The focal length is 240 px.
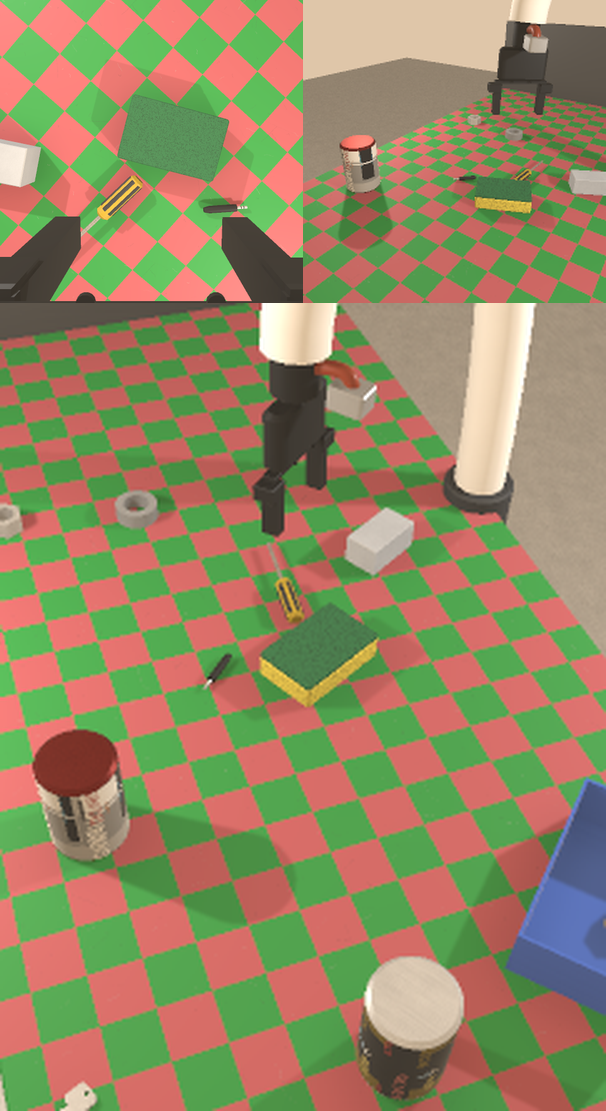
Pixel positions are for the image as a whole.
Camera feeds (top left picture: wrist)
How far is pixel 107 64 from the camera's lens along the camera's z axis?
11.72 inches

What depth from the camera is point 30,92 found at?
0.30 metres

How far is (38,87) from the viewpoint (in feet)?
0.97

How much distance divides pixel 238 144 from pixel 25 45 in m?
0.29

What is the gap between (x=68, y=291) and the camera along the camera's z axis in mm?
312

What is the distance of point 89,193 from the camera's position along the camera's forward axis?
0.31 metres

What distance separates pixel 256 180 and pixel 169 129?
134mm

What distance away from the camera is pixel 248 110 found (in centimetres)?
30.4

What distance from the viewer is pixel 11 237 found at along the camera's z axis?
30.7 cm

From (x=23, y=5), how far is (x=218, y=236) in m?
0.37

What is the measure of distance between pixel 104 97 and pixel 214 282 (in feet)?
0.90

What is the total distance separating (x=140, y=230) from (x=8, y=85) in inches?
9.46

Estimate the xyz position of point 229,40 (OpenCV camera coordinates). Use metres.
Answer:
(0.095, -0.136, 0.299)

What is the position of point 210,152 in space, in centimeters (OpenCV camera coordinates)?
(6.6, 0.0, 27.3)

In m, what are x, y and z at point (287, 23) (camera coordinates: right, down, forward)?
(0.168, -0.158, 0.300)

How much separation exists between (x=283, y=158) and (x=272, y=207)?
6.4 centimetres

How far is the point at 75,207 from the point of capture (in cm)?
30.6

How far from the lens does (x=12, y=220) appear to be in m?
0.30

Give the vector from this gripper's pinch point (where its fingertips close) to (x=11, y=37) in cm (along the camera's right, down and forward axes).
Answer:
(-16.8, -18.0, 16.3)
